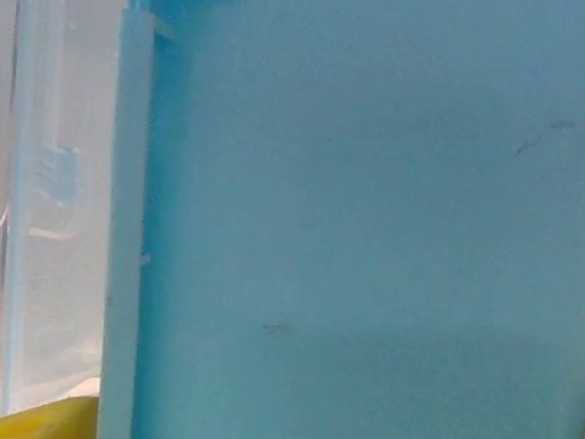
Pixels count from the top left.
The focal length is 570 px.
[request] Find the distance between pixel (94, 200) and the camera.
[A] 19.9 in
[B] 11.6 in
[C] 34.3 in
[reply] B
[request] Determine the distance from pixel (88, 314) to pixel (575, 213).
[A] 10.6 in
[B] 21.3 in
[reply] A
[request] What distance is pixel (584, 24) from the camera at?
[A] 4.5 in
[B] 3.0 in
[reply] B
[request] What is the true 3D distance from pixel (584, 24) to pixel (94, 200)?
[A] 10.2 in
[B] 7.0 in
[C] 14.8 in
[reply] A
